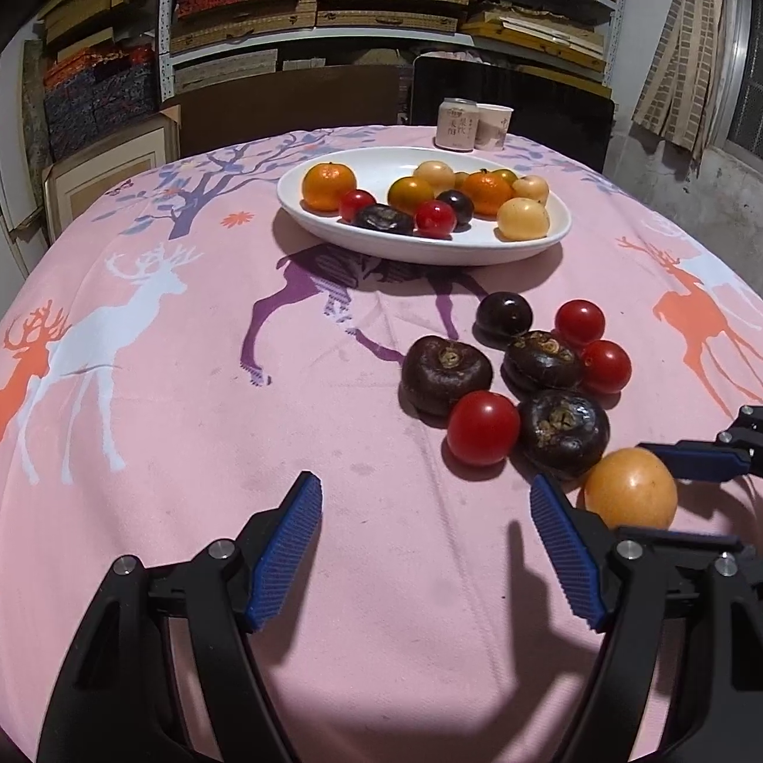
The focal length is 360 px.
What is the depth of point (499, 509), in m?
0.138
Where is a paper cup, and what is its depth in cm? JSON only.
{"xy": [493, 117], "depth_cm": 47.0}
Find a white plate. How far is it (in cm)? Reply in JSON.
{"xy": [379, 165], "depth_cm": 34.7}
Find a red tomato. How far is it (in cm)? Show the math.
Position in the image: (483, 425)
Endpoints: (474, 465), (492, 392)
Apparent span = √((492 − 474)² + (465 − 392)²) = 75 px
Physical span ≈ 2.9 cm
Depth = focal length × physical span ÷ apparent span = 360 × 2.9 ÷ 75 = 13.9 cm
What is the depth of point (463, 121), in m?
0.455
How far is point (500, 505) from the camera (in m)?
0.139
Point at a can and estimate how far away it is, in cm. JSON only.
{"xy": [458, 117], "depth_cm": 44.9}
